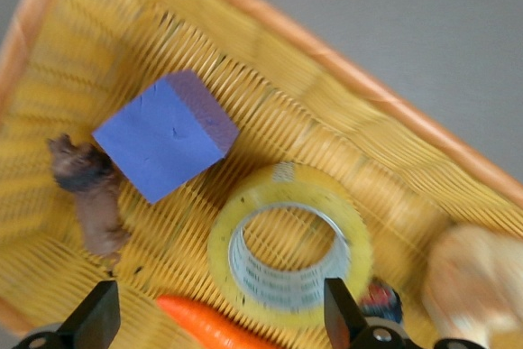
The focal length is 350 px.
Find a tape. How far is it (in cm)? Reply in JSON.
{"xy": [302, 184], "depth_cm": 21.9}
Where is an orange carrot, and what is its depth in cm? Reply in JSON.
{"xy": [226, 340], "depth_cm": 28.6}
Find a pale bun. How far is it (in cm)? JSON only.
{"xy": [487, 292], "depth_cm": 20.8}
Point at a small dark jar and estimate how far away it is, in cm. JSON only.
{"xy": [385, 303], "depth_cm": 24.7}
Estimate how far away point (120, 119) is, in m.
0.211
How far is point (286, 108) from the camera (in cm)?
25.3
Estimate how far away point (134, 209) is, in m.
0.285
